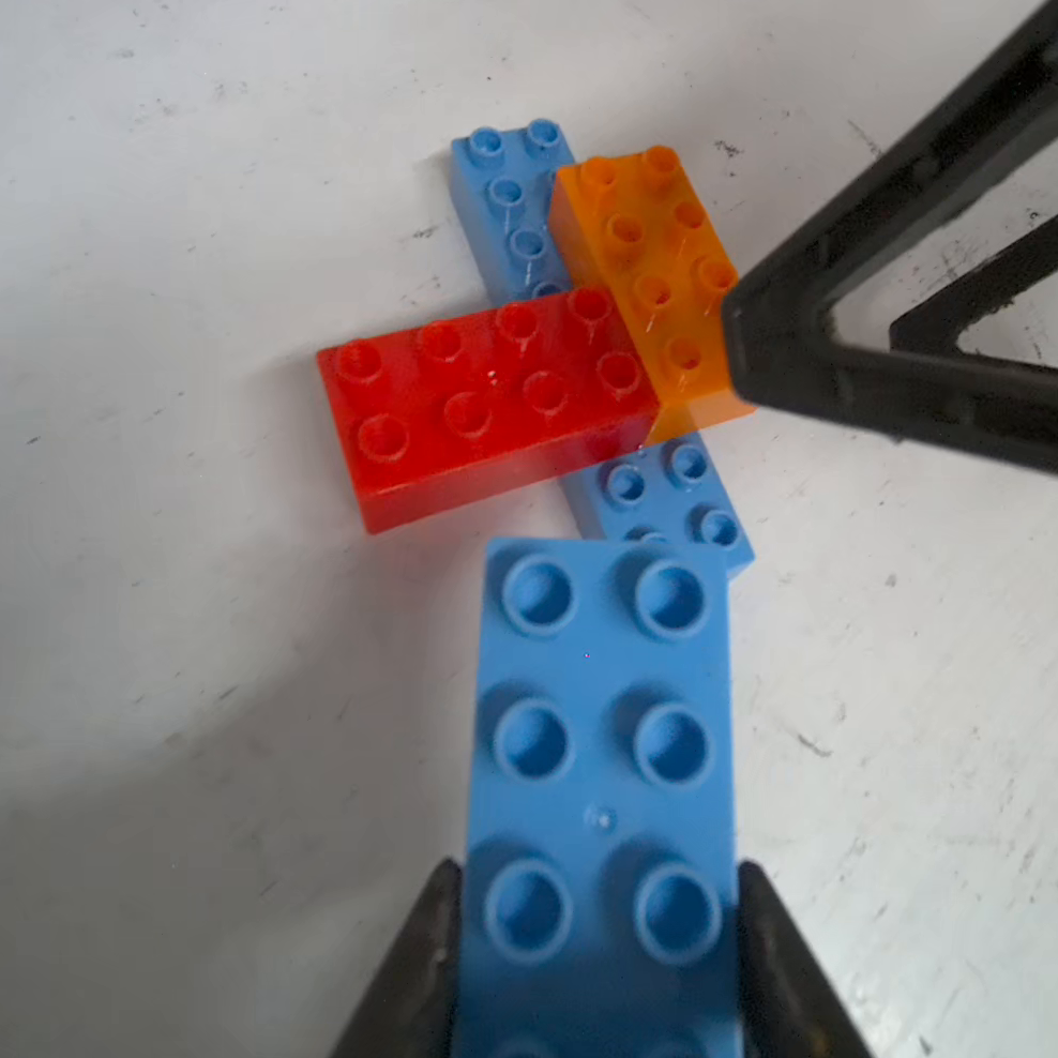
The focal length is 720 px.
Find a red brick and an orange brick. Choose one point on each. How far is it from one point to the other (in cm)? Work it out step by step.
Red brick: pixel (482, 403), depth ≈ 14.6 cm
Orange brick: pixel (645, 247), depth ≈ 16.8 cm
Offset across the image ≈ 5.0 cm
Depth offset = 16.8 − 14.6 = 2.2 cm
Total distance = √(offset across the image² + depth offset²) = √(5.0² + 2.2²) = 5.5 cm
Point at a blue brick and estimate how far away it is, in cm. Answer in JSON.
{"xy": [600, 706], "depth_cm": 8.7}
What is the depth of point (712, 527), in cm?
16.4
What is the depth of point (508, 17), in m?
0.24
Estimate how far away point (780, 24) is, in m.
0.27
